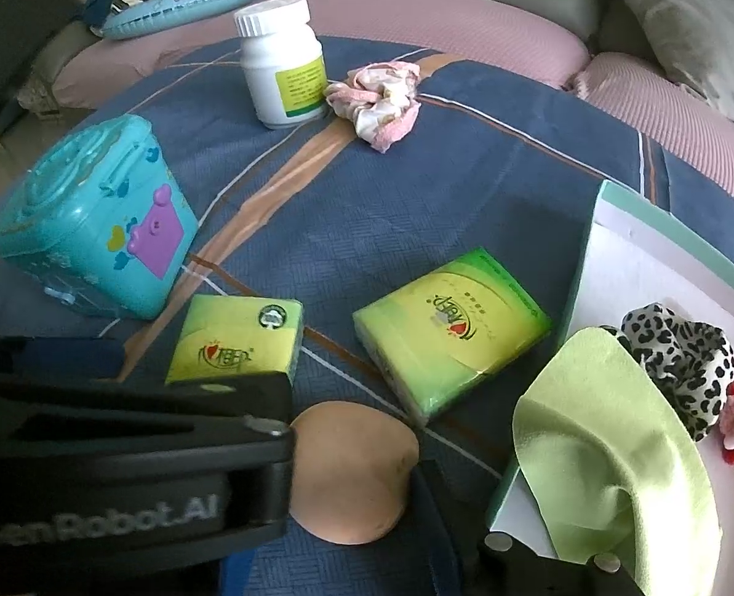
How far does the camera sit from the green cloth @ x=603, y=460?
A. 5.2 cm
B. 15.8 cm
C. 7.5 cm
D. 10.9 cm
C
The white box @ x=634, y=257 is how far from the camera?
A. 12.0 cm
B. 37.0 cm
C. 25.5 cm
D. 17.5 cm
D
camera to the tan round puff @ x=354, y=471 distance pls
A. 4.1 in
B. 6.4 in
A
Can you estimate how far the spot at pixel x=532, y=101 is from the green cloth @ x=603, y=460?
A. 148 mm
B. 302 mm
B
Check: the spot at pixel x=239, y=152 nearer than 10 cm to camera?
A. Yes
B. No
B
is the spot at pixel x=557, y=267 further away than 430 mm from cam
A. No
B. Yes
A
